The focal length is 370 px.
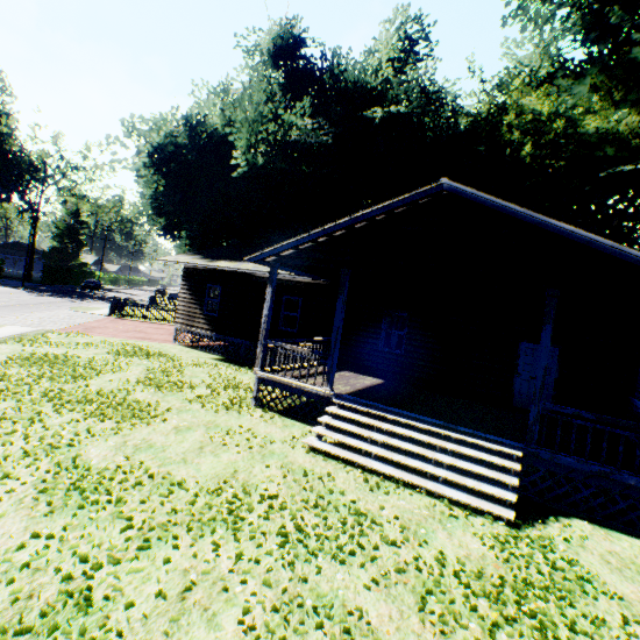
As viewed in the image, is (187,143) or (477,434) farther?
(187,143)

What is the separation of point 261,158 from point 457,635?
70.7ft

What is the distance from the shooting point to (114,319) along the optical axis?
1087 inches

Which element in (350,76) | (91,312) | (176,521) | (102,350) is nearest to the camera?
(176,521)

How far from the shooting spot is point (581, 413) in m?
7.59

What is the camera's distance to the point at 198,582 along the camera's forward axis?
4.56 metres

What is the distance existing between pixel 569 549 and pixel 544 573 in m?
1.24

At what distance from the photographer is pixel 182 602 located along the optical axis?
426cm

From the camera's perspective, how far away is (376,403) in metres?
9.87

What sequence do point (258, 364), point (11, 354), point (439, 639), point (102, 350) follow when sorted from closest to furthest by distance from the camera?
1. point (439, 639)
2. point (258, 364)
3. point (11, 354)
4. point (102, 350)

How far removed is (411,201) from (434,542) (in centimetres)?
703

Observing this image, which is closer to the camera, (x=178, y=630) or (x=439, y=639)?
(x=178, y=630)

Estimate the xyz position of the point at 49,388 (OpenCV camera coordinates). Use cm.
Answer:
(-741, 183, 1050)

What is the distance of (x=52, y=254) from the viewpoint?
71.1 m

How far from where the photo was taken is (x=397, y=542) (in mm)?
5767

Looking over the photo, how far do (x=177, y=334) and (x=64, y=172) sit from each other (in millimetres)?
46774

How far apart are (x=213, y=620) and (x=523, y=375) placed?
11.6 metres

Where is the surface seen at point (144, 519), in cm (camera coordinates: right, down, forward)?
(-246, 279, 547)

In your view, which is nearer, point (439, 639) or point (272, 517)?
point (439, 639)

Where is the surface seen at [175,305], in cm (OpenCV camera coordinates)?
(-1909, -209, 4964)

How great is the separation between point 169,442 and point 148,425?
113 cm

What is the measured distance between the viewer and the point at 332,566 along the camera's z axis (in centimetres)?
515

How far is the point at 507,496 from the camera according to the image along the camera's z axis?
7145 millimetres
